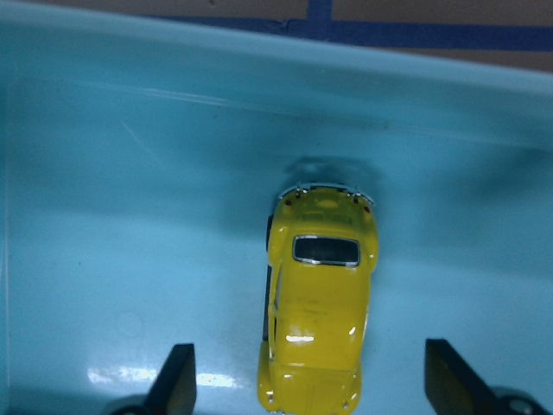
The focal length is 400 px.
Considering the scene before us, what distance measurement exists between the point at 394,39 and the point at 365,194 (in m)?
0.068

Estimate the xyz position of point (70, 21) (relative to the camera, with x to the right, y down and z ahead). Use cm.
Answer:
(-8.7, -7.6, 16.4)

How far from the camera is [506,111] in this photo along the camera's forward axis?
166mm

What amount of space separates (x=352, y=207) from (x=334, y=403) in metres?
0.084

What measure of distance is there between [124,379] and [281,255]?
115mm

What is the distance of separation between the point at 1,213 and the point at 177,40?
11.9 centimetres

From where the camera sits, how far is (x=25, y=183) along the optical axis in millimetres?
186

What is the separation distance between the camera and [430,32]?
0.170m

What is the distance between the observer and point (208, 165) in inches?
7.14

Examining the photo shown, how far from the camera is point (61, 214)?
18.9 centimetres

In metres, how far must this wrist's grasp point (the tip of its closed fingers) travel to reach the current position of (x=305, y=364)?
0.005

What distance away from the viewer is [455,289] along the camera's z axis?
188mm

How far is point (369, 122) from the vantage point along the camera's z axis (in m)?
0.174

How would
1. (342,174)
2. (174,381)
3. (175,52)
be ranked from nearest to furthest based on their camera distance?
(174,381), (175,52), (342,174)

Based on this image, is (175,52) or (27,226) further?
(27,226)

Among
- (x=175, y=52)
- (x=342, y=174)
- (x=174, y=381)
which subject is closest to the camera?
(x=174, y=381)

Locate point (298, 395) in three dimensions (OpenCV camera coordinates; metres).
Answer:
(0.007, 0.080, 0.168)

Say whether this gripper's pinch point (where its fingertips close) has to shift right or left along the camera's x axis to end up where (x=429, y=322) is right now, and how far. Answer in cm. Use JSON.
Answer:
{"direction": "right", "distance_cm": 6.0}

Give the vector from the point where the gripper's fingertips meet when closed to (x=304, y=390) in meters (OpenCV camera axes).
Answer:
(-0.001, 0.018, 0.007)

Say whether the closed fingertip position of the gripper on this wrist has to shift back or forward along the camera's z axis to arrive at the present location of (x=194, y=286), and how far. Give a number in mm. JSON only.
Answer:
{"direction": "forward", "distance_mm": 34}

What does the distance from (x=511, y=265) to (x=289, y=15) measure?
5.93 inches

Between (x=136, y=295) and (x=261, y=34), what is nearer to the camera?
(x=261, y=34)

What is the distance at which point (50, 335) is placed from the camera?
20.2cm

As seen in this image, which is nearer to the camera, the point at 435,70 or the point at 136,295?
the point at 435,70

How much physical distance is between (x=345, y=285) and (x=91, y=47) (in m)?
0.139

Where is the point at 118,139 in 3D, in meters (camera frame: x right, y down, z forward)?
(-0.073, -0.029, 0.180)

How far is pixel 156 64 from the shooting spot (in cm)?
16.2
